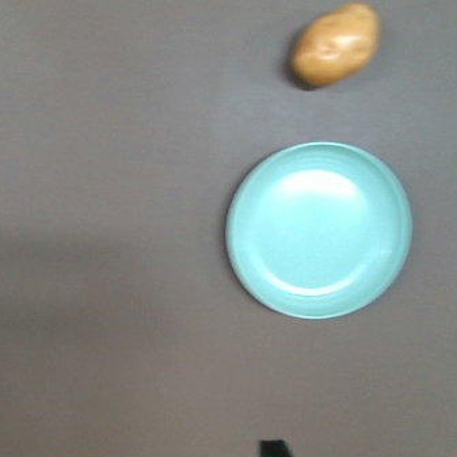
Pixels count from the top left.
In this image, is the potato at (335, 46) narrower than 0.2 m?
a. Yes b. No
a
